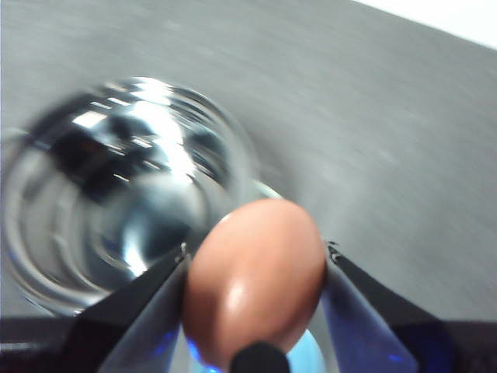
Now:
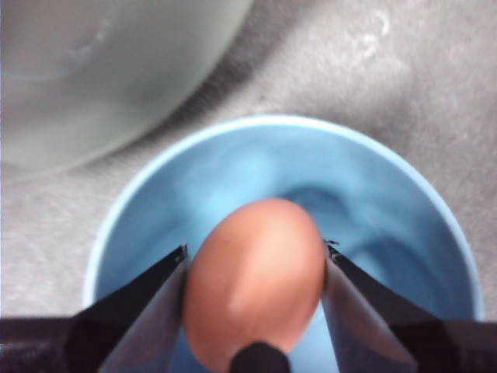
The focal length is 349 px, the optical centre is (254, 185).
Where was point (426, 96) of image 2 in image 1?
hidden
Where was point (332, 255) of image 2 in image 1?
on the gripper
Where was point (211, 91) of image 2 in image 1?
hidden
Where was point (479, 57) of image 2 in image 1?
hidden
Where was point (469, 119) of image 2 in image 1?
hidden
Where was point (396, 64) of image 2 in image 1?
hidden
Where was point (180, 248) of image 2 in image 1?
on the gripper
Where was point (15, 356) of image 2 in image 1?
on the gripper
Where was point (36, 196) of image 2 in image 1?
hidden
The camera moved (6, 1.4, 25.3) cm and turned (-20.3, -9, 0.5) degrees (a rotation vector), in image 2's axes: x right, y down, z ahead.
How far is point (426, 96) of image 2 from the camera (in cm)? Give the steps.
In image 1: hidden, so can't triangulate
Estimated depth: about 15.9 cm
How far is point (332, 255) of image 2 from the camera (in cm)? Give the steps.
In image 1: it moves with the camera, so can't triangulate
Estimated depth: about 11.9 cm
